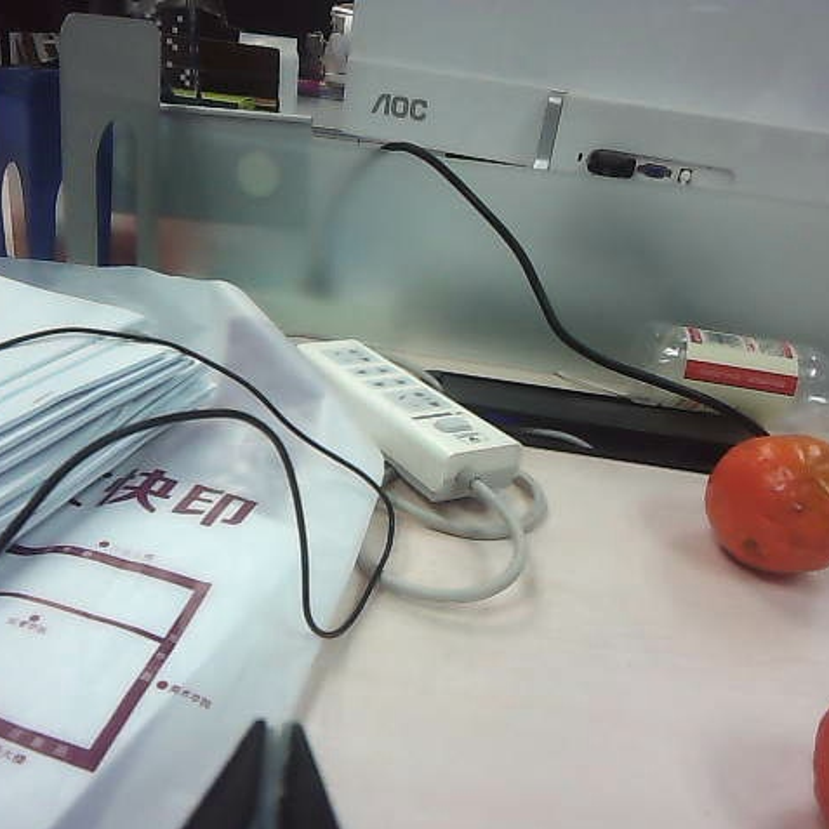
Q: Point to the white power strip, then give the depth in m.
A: column 412, row 414, 0.478 meters
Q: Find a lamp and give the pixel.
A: I can't answer that: there isn't a lamp in the photo.
